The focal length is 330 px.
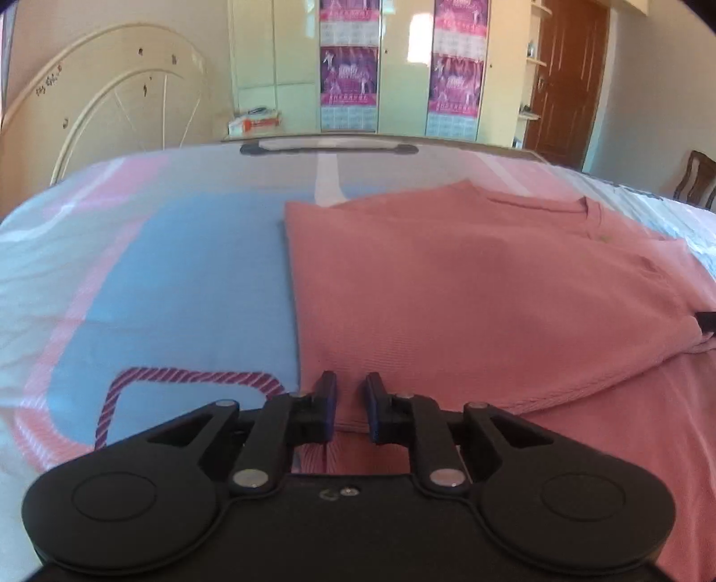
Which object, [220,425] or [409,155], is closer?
[220,425]

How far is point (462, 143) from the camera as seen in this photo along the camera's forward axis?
1.763 m

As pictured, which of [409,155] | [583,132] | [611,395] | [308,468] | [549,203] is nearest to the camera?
[308,468]

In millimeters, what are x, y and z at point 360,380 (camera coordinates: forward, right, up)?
(139, 3, -33)

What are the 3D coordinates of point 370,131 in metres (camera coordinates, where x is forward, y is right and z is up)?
(2.136, 0.126, 1.216)

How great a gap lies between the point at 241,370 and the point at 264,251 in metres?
0.104

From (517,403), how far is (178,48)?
166.3 centimetres

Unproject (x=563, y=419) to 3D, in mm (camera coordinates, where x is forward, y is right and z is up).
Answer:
(129, 101, -56)

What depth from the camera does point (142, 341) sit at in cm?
17.0

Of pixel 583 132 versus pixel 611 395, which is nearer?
pixel 611 395

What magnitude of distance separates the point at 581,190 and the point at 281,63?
7.102ft

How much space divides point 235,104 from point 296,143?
2023mm

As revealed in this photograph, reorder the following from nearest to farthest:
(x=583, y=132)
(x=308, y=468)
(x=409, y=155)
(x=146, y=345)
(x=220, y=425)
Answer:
(x=220, y=425)
(x=308, y=468)
(x=146, y=345)
(x=409, y=155)
(x=583, y=132)

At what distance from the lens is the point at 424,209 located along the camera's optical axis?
0.286 meters

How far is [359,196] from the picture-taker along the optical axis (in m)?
0.303

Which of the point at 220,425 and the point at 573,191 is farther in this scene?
the point at 573,191

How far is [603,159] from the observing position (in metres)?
2.406

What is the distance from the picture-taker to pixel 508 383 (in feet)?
0.457

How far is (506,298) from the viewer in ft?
0.574

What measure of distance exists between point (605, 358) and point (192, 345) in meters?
0.236

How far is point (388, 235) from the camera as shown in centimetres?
21.2

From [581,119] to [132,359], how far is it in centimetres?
370.2

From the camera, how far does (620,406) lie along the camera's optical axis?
131 millimetres
